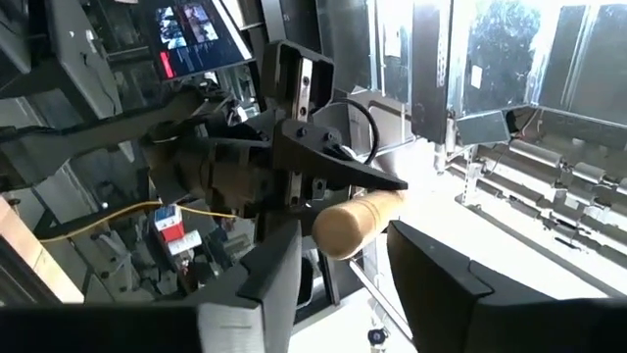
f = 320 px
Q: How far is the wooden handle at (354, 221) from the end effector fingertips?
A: 0.3 cm
